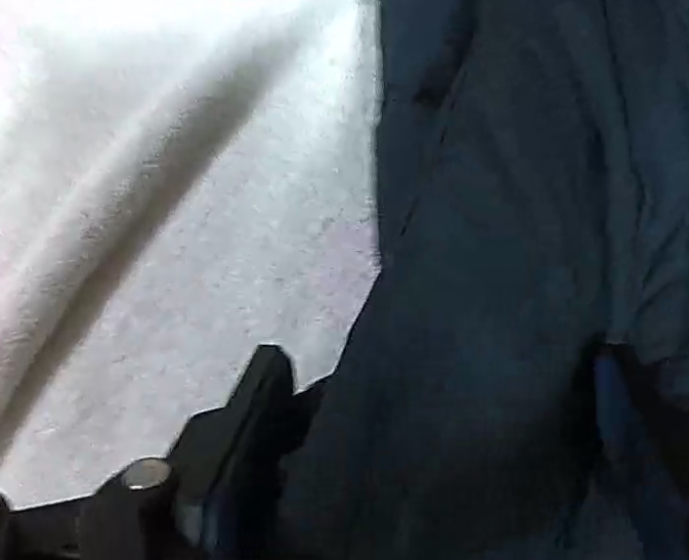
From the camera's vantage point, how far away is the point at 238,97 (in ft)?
0.620

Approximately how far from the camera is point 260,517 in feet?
0.311

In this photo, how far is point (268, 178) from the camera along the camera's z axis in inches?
7.13

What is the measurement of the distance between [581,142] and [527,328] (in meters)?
0.048

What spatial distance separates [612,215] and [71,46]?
18.8 cm

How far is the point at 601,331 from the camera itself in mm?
121

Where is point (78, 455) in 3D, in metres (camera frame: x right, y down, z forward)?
(-0.076, 0.050, 0.153)

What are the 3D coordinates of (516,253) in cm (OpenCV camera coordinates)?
(3.5, -0.5, 11.8)

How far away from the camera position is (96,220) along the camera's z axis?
173 millimetres

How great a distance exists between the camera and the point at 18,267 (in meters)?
0.166

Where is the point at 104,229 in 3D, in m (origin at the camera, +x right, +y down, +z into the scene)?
(-0.074, -0.014, 0.172)

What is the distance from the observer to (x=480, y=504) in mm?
107

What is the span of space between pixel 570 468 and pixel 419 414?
0.035m

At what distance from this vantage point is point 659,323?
12.8 cm

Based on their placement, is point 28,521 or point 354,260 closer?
point 28,521

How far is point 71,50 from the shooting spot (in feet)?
0.630

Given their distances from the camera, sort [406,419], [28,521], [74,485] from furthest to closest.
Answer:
[74,485]
[406,419]
[28,521]

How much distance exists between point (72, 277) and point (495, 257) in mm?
123

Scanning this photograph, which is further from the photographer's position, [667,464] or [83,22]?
[83,22]

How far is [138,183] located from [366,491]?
11.9cm

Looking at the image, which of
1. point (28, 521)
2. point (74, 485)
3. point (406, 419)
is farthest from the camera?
point (74, 485)

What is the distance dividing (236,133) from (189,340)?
2.64 inches

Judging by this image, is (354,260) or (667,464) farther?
(354,260)
